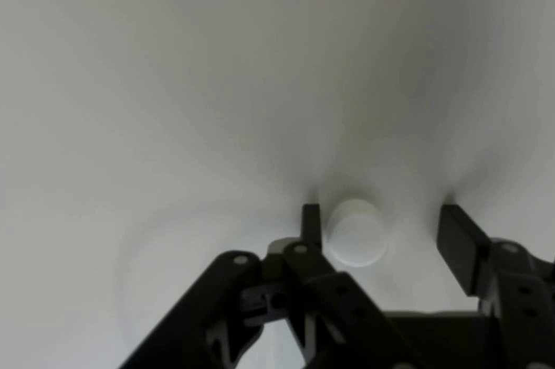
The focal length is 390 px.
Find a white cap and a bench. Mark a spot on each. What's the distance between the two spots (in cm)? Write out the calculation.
White cap: pixel (357, 237), depth ~ 16.5 cm
Bench: pixel (77, 148), depth ~ 16.3 cm
Gap in the image plane ~ 12.5 cm
Depth gap = 16.5 - 16.3 = 0.2 cm
Distance = sqrt(gap in the image plane**2 + depth gap**2) = sqrt(12.5**2 + 0.2**2) = 12.5 cm
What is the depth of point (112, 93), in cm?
15.5
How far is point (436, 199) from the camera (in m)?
0.162
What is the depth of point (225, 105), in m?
0.154
